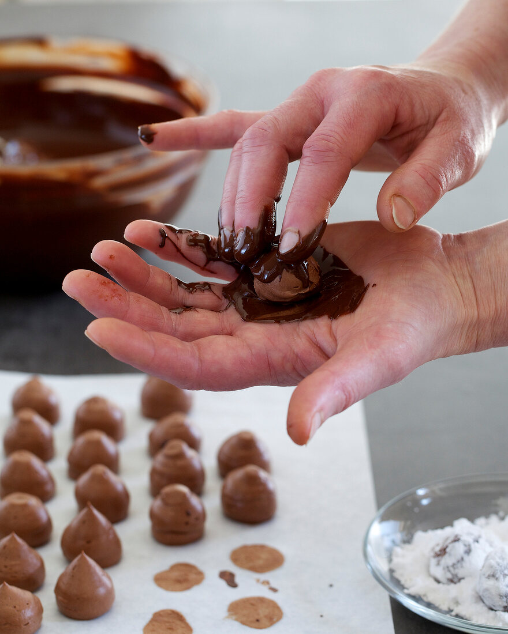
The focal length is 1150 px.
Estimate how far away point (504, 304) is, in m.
0.499
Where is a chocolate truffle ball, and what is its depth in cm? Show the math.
Location: (286, 279)
Edges: (254, 280), (321, 278)
Size in pixels = √((321 - 254)² + (280 - 278)²) = 67 px
Physical size ≈ 2.9 cm
Distance from the camera = focal length · physical size / size in pixels = 1150 · 2.9 / 67 = 49.8 cm
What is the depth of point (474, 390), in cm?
65.8
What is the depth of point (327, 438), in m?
0.626
